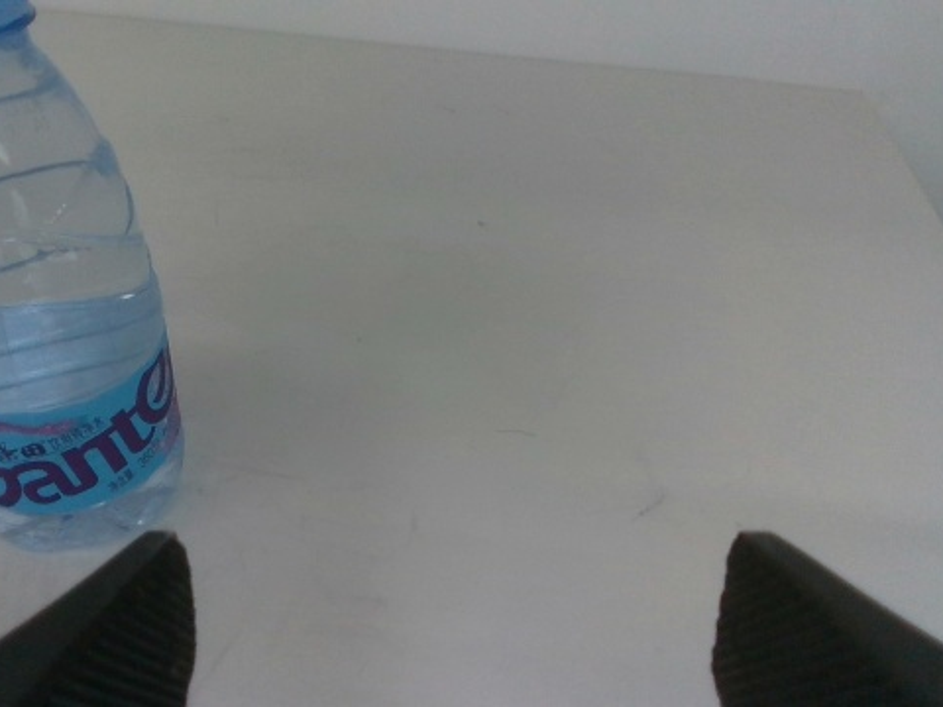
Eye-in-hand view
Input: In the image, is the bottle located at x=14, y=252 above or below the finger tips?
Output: above
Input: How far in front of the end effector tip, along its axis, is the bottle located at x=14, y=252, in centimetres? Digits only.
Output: 9.8
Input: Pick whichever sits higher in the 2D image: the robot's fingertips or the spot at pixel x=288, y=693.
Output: the robot's fingertips
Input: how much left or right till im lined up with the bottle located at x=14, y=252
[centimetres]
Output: 9.8 to the left
